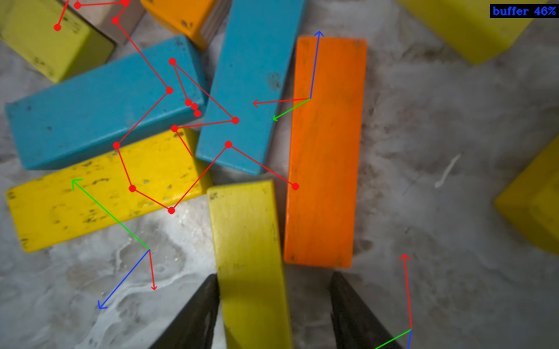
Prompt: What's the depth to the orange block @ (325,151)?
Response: approximately 8.2 cm

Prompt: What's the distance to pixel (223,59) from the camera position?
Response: approximately 8.1 cm

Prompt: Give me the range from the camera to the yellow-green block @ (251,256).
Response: approximately 8.6 cm

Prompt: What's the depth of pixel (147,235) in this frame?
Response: approximately 10.1 cm

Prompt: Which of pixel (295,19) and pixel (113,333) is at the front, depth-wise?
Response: pixel (295,19)

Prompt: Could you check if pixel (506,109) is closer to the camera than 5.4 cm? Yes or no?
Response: no

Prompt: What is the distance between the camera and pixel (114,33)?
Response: approximately 9.0 cm

